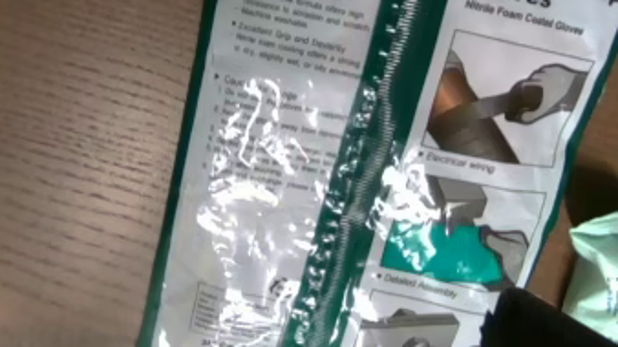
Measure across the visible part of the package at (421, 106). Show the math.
True span ≈ 12.9 cm
Edge pixels: (194, 62), (576, 137)
Span in the image = √((576 − 194)² + (137 − 62)²) = 389 px
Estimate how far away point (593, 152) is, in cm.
21.1
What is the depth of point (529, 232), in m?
0.20
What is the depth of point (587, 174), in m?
0.21
